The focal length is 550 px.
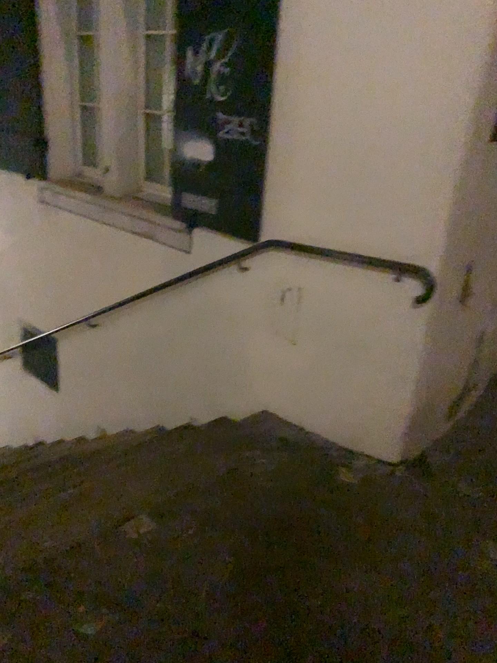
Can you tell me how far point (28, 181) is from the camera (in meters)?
3.99

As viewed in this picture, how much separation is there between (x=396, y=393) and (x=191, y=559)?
1049 mm

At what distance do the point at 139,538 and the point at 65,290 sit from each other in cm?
262

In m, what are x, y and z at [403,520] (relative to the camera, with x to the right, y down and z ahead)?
(0.57, 0.72, 2.02)

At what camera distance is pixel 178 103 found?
108 inches

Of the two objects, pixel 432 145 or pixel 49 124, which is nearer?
pixel 432 145

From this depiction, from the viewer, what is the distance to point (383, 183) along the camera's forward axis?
2.11m

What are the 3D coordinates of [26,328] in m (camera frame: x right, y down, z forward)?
(-1.93, 0.04, 4.79)

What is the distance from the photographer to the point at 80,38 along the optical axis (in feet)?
11.6

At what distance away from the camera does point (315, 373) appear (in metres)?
2.55

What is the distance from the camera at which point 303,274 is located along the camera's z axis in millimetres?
2500

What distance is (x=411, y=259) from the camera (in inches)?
82.9

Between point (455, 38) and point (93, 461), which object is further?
point (93, 461)

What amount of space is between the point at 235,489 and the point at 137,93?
2.36 m

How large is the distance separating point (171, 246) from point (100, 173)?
1.03 m

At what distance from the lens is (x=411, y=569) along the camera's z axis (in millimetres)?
1789

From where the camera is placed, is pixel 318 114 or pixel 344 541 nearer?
pixel 344 541

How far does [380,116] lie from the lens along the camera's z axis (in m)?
2.05

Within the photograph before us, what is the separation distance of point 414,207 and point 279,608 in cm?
144

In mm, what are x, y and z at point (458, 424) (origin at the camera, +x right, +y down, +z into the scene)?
(997, 475, 2602)

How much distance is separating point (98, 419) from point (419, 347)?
8.94 feet

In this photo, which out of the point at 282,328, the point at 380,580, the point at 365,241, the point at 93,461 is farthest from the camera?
the point at 93,461

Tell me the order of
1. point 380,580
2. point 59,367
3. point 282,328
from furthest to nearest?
point 59,367 → point 282,328 → point 380,580
